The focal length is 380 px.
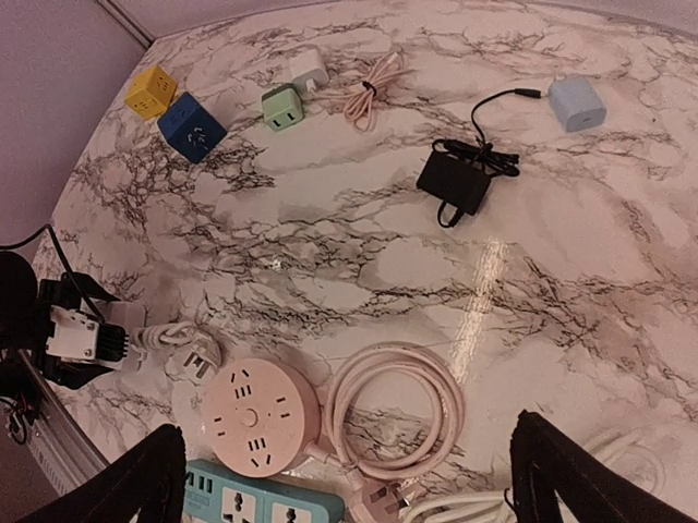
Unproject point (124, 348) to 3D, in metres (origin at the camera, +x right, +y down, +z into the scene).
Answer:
(-0.205, 0.085, 0.312)

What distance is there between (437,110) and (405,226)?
0.422 feet

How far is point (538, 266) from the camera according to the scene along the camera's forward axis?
264mm

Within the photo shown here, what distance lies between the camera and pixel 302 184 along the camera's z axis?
14.70 inches

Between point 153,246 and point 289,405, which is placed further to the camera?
point 153,246

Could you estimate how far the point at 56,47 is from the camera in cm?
55.9

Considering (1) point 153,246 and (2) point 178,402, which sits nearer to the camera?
(2) point 178,402

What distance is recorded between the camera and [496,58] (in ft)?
1.11

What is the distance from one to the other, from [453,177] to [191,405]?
1.055ft

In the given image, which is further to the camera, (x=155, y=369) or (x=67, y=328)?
(x=155, y=369)

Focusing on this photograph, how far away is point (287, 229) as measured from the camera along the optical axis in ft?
1.19

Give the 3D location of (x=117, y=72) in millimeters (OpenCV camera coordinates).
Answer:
(-530, -445, 711)

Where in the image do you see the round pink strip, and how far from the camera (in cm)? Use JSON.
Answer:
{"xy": [256, 414], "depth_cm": 27.8}

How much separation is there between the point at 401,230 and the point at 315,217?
86 mm

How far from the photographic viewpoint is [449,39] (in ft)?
1.22

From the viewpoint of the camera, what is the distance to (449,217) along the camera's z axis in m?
0.30

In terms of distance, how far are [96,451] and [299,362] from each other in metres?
0.32

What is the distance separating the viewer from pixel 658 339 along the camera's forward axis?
208 mm
